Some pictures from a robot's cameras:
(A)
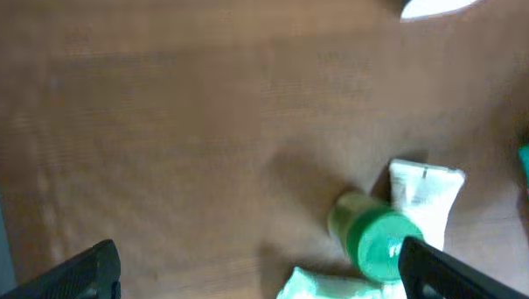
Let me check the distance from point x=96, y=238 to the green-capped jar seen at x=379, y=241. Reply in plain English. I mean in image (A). It's about 29.5 centimeters.
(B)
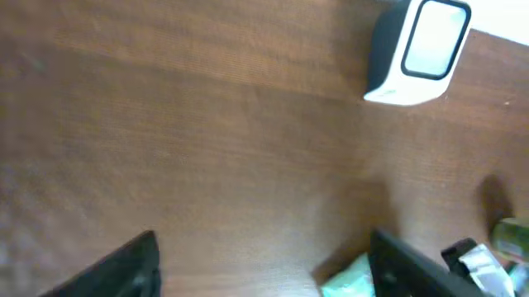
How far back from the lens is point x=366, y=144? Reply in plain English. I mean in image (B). Maybe 37.7 centimeters.
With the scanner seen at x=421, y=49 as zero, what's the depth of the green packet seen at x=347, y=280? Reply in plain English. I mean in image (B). It's 4.9 centimeters deeper.
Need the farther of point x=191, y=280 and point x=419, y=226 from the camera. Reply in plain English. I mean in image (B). I'd go with point x=419, y=226.
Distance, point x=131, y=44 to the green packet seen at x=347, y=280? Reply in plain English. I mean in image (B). 39.0 centimeters
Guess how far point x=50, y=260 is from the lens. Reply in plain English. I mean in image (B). 28.5 centimeters or so.
